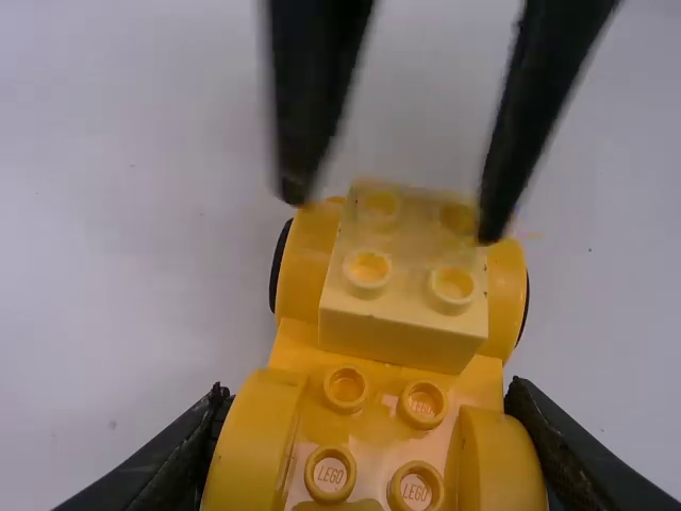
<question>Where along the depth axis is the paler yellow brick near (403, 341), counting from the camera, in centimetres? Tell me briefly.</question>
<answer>The z-distance from the camera to the paler yellow brick near (403, 341) is 8.3 centimetres.</answer>
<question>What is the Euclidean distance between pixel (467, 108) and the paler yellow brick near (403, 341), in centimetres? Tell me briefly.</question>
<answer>Going straight from pixel (467, 108) to the paler yellow brick near (403, 341) covers 13.7 centimetres.</answer>
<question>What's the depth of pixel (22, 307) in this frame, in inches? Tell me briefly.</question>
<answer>Along the camera's viewing axis, pixel (22, 307) is 4.5 inches out.</answer>
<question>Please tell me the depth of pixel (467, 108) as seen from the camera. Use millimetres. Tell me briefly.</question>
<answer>The camera is separated from pixel (467, 108) by 183 millimetres.</answer>
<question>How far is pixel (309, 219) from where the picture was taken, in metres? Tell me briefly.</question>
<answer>The distance from the camera to pixel (309, 219) is 0.098 metres.</answer>
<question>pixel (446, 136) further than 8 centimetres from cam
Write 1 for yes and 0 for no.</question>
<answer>1</answer>
